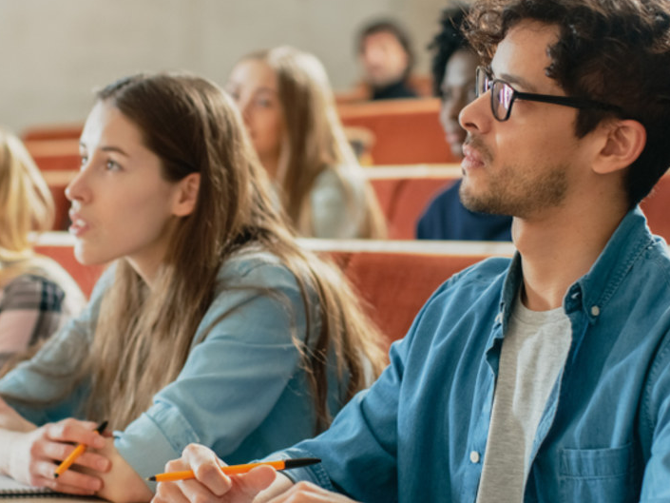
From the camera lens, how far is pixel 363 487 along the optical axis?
1.35m

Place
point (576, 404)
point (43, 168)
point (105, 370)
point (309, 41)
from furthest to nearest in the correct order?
point (309, 41) → point (43, 168) → point (105, 370) → point (576, 404)

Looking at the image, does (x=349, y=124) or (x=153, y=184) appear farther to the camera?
(x=349, y=124)

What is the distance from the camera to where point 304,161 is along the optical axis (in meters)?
3.14

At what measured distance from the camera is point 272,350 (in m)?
1.63

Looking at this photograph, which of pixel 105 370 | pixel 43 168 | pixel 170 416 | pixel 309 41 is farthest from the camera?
pixel 309 41

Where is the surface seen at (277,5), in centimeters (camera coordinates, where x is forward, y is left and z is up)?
(747, 35, 151)

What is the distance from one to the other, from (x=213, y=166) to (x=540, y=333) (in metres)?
0.70

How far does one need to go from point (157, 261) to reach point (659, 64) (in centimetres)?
88

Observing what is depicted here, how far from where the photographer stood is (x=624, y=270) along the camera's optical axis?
120 cm

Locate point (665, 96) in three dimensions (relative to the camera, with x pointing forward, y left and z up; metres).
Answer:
(1.23, -0.33, 0.16)

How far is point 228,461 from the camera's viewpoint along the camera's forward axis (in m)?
1.66

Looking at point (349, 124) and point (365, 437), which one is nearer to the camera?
point (365, 437)

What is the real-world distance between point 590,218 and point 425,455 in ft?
1.03

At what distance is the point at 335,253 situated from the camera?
202 centimetres

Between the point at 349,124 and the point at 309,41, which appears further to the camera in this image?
the point at 309,41

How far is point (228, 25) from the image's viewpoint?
7199 mm

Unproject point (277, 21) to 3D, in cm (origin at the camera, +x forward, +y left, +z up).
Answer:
(749, 35, 142)

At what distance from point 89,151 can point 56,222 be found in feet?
6.91

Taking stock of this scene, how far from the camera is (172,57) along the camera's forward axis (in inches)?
275

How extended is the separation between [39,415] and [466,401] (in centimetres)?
82

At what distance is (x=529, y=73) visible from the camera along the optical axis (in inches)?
48.8

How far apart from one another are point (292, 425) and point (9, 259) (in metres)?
0.79
